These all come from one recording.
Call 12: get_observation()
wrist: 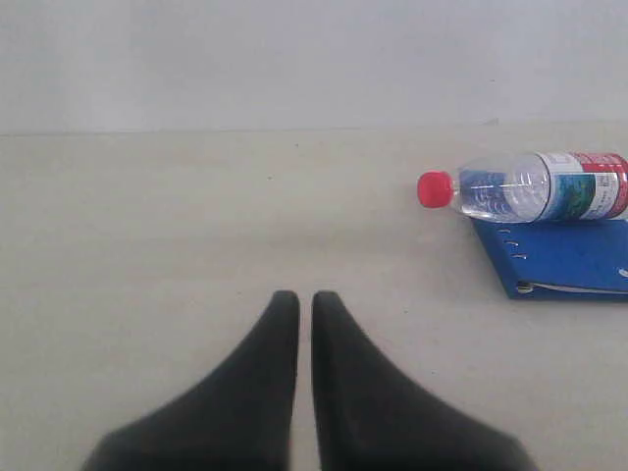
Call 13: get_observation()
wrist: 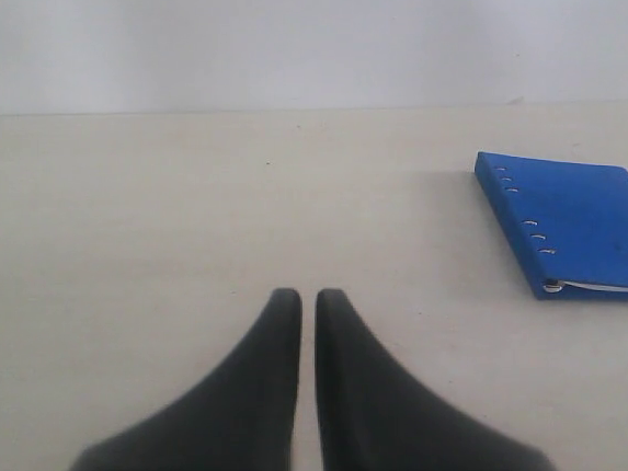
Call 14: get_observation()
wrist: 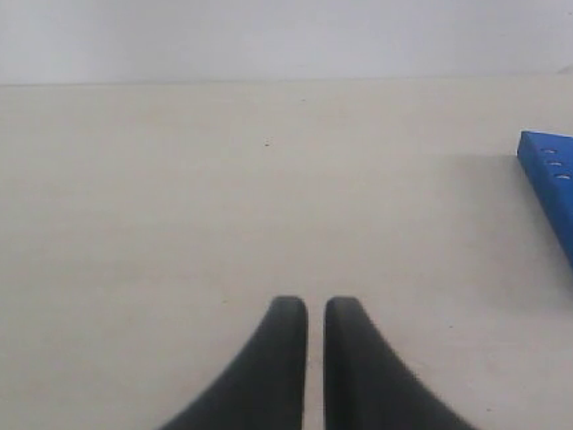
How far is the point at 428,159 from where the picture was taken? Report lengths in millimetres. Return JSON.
{"value_mm": 547}
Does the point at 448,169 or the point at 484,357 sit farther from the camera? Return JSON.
{"value": "point at 448,169"}
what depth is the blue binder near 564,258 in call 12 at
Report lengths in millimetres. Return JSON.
{"value_mm": 425}
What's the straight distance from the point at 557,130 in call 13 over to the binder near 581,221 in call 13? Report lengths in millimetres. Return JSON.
{"value_mm": 228}
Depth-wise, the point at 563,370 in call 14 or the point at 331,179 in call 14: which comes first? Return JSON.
{"value": "point at 563,370 in call 14"}
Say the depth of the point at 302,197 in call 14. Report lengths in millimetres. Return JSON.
{"value_mm": 501}
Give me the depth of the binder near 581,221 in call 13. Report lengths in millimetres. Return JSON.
{"value_mm": 460}
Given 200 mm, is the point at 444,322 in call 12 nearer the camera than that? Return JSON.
{"value": false}
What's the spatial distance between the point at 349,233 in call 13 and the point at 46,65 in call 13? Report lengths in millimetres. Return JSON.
{"value_mm": 429}
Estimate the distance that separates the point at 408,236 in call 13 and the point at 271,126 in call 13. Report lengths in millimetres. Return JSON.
{"value_mm": 265}
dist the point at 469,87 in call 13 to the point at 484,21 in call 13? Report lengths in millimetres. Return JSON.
{"value_mm": 85}
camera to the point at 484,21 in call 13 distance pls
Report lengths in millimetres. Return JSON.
{"value_mm": 651}
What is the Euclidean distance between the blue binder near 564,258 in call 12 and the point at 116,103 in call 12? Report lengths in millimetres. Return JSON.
{"value_mm": 567}
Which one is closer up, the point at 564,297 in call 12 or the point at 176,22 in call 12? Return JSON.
{"value": "point at 564,297 in call 12"}
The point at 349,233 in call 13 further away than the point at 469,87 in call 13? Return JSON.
{"value": false}
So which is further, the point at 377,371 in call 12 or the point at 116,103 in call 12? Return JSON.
{"value": "point at 116,103 in call 12"}
